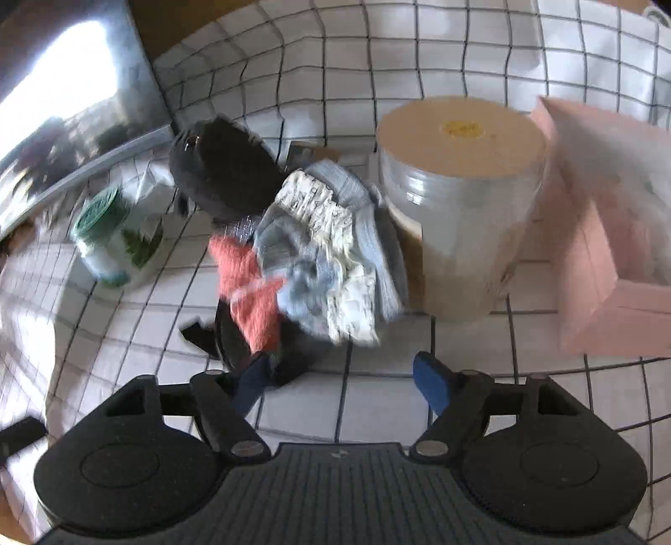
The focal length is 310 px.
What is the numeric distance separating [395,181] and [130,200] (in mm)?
236

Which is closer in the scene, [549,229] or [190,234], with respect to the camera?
[549,229]

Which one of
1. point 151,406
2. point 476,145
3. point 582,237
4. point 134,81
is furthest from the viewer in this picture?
point 134,81

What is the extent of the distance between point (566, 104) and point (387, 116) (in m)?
0.191

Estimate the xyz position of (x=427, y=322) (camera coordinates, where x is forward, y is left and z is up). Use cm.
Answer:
(17.3, -5.0, -2.1)

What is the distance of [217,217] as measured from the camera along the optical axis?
0.716ft

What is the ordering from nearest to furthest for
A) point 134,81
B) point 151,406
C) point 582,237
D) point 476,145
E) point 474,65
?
1. point 151,406
2. point 476,145
3. point 582,237
4. point 134,81
5. point 474,65

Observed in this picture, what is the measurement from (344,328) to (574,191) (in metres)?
0.144

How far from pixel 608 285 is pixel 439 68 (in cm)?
25.7

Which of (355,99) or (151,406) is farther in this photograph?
(355,99)

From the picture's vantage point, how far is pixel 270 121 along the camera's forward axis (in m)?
0.270

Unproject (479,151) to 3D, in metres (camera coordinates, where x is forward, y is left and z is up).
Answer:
(0.098, -0.050, 0.048)

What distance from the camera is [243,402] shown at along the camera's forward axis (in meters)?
0.100

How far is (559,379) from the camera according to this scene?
0.438 ft

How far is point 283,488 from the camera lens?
0.044 m

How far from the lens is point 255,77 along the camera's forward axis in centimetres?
26.4

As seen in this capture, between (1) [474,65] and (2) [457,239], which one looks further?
(1) [474,65]

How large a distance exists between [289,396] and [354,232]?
3.77 inches

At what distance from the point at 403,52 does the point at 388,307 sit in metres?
0.255

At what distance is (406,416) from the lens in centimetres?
14.6

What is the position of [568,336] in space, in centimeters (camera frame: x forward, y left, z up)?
(13.6, -12.4, -2.8)

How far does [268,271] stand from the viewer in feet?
0.533

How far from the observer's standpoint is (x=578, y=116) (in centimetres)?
17.9
